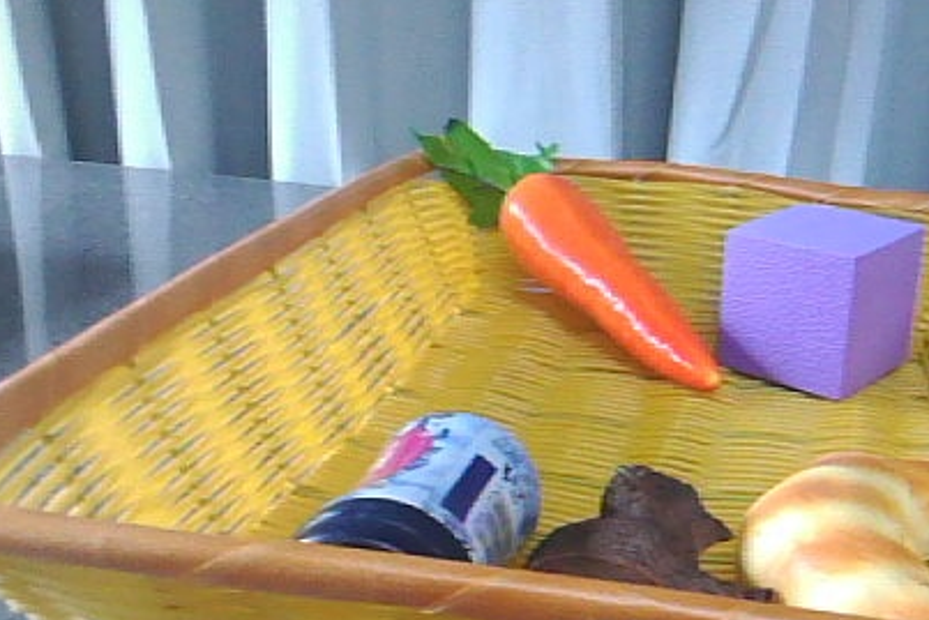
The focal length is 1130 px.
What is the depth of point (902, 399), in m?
0.467
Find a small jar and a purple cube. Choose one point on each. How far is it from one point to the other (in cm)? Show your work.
Small jar: at (450, 492), depth ≈ 28.0 cm
Purple cube: at (819, 286), depth ≈ 44.1 cm
Difference in the image plane ≈ 14.0 cm
Depth difference = 44.1 − 28.0 = 16.1 cm
Total distance = √(difference in the image plane² + depth difference²) = √(14.0² + 16.1²) = 21.3 cm
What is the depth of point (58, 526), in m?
0.210
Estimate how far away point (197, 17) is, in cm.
75.0
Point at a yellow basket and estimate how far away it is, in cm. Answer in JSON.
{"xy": [123, 492], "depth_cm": 28.2}
